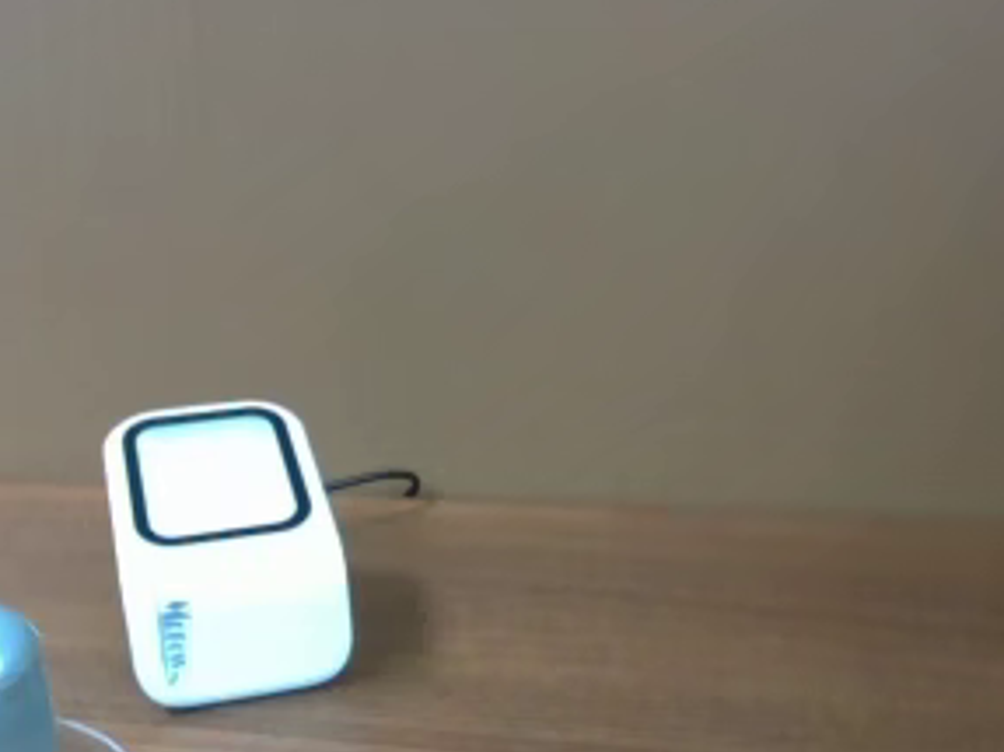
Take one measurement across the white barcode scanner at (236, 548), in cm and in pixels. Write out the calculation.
Actual size ≈ 8.7 cm
Opposite edges: (121, 567), (338, 533)
Apparent size = √((338 − 121)² + (567 − 533)²) = 220 px
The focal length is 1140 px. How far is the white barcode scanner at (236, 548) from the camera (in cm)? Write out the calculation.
Distance = focal length × actual size ÷ apparent size = 1140 × 8.7 ÷ 220 = 45.1 cm
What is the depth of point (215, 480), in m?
0.481
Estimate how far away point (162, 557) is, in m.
0.447
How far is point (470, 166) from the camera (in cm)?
56.3
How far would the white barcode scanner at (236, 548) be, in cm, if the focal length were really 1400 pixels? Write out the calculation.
Distance = focal length × actual size ÷ apparent size = 1400 × 8.7 ÷ 220 = 55.4 cm
